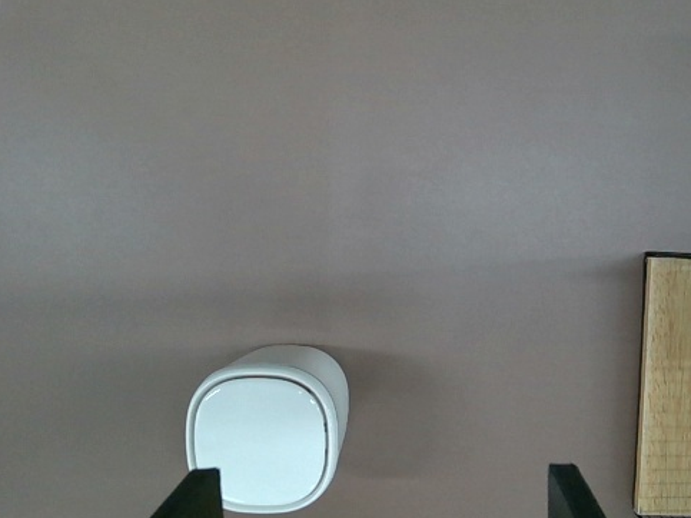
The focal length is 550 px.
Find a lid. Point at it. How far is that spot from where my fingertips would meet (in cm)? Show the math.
Where the fingertips would meet: pixel (391, 462), depth: about 15.5 cm
Lid: pixel (258, 428), depth: about 47.1 cm
Ahead = object depth - fingertip depth = 47.1 - 15.5 = 31.6 cm
Right of the fingertips: about -13.4 cm
Down from the fingertips: about 8.0 cm
Straight-line distance = sqrt(ahead^2 + right^2 + down^2) = sqrt(31.6^2 + (-13.4)^2 + 8.0^2) = 35.2 cm
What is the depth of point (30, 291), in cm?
60.3
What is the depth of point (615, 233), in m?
0.60
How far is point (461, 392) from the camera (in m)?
0.62
